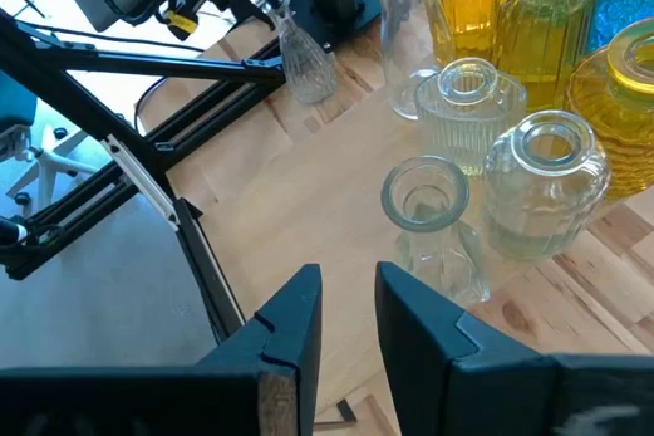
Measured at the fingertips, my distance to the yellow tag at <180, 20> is 41.7cm.
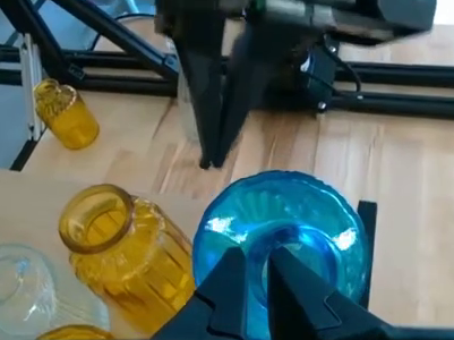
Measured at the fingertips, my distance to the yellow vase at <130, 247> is 8.4cm.
